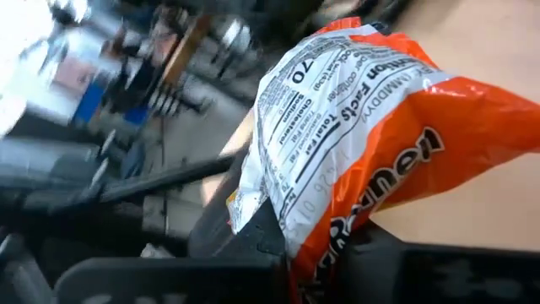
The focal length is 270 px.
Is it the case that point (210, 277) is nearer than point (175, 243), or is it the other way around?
point (210, 277)

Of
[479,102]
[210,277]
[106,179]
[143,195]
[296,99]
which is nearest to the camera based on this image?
[210,277]

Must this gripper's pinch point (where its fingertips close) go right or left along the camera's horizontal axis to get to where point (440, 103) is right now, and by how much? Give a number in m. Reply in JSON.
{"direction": "right", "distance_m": 0.032}

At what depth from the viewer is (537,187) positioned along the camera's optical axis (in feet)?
0.591

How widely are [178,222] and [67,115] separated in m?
2.024

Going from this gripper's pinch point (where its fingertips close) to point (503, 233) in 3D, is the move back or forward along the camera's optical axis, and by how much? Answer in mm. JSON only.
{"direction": "forward", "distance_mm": 75}

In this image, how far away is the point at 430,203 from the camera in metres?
0.227

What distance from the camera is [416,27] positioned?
30.8 centimetres

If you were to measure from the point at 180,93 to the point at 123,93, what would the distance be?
313mm

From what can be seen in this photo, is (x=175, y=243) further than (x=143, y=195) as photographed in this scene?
Yes

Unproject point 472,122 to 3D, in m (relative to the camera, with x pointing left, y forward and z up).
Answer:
(-0.050, 0.067, 0.007)

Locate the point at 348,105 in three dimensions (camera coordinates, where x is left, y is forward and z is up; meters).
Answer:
(-0.022, 0.075, 0.013)

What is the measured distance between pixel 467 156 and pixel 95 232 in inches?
16.32

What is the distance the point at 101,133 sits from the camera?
129.35 inches

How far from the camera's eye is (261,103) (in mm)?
105

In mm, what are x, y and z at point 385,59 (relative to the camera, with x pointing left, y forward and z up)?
(-33, 78, 27)

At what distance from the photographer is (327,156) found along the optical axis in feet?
0.236

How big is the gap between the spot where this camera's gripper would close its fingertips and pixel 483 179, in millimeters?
179

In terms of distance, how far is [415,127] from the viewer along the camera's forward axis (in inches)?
2.68

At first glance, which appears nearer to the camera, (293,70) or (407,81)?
(407,81)

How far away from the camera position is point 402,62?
0.248ft

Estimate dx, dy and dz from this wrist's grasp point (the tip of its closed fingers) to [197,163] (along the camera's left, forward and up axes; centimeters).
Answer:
(10.5, 25.4, 0.5)

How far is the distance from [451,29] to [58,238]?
510mm

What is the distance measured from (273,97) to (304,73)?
0.046ft

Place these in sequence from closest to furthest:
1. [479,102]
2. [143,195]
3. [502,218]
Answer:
[479,102]
[502,218]
[143,195]

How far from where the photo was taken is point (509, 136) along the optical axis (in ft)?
0.219

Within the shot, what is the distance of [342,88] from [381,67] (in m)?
0.012
